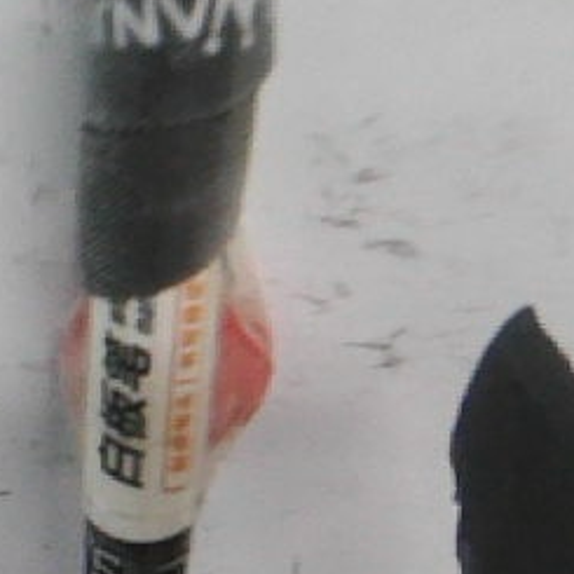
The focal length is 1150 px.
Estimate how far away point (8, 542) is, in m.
0.187
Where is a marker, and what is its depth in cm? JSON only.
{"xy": [167, 336], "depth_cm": 13.6}
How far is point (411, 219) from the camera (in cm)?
15.5
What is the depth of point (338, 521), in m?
0.179
